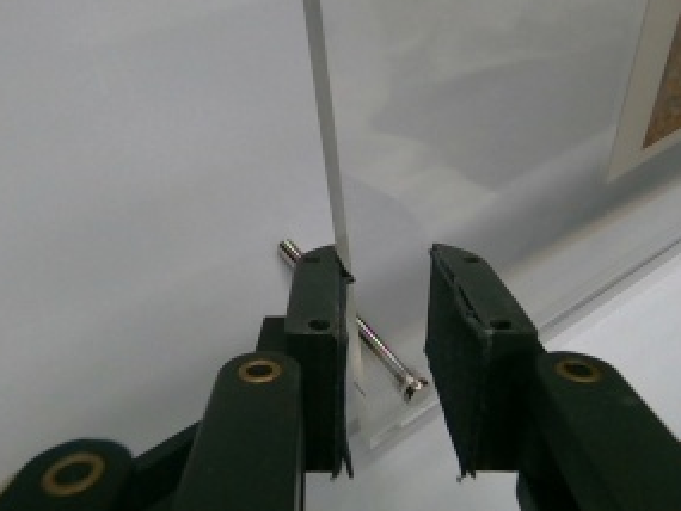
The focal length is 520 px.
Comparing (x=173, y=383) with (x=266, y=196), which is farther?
(x=266, y=196)

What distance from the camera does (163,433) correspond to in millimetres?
138

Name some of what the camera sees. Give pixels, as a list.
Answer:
- silver bolt (381, 359)

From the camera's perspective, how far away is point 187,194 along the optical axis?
0.18m

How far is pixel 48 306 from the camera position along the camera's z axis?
15.3 centimetres

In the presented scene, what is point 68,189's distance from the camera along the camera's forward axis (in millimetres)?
176

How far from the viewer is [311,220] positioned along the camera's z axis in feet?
0.59

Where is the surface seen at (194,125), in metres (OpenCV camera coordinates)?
(-0.056, -0.050, 0.199)

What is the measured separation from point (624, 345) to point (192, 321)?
14.5 centimetres

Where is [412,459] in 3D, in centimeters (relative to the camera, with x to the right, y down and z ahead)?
(2.0, 5.6, 14.3)

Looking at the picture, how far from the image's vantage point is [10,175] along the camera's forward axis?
17.6 centimetres

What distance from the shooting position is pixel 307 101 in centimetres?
21.3

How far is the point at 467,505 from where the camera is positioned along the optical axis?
0.453 ft

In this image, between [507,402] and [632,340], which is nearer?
[507,402]

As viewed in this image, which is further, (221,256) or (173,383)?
(221,256)

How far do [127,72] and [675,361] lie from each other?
23.2 centimetres

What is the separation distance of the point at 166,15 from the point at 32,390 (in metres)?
0.17

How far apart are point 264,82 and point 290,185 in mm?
56
